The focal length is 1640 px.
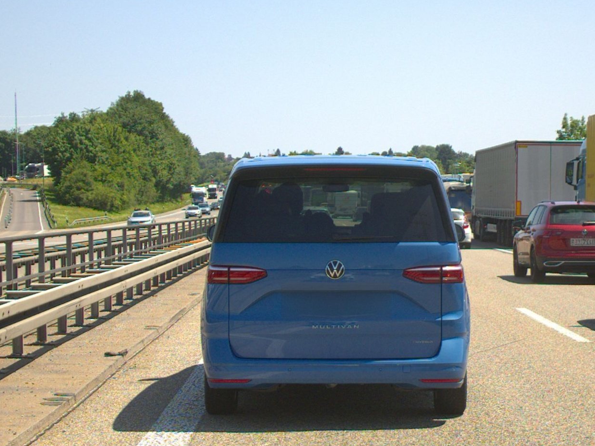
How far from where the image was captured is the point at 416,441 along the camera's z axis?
34.4 feet

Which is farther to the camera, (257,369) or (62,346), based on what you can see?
(62,346)

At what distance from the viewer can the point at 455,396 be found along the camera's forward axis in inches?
435

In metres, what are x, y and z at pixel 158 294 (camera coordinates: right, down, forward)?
(-2.13, 1.10, 25.27)

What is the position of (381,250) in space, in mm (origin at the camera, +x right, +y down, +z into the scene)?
(556, 182, 10825)

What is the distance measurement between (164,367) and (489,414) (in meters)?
4.14

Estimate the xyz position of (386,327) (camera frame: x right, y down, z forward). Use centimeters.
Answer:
(59, 69, 1084)

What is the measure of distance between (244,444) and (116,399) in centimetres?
268

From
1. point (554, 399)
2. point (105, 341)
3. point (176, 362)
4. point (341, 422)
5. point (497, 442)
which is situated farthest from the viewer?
point (105, 341)

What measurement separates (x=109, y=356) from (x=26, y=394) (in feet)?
9.61

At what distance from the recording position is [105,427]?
37.0 feet

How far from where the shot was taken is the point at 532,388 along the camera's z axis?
13.6 m

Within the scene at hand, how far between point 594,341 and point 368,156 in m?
7.61

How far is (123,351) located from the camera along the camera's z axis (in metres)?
15.8

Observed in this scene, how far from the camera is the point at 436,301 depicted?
10.9 metres

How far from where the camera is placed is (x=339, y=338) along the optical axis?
10.8 m

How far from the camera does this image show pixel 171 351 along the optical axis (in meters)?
16.7

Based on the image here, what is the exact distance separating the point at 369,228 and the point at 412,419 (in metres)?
1.52

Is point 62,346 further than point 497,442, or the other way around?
point 62,346

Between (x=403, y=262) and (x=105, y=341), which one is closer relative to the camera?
(x=403, y=262)

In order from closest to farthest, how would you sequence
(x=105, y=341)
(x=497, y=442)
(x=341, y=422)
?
1. (x=497, y=442)
2. (x=341, y=422)
3. (x=105, y=341)

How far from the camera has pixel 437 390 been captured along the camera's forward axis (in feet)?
35.2

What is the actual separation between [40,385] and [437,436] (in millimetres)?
3752
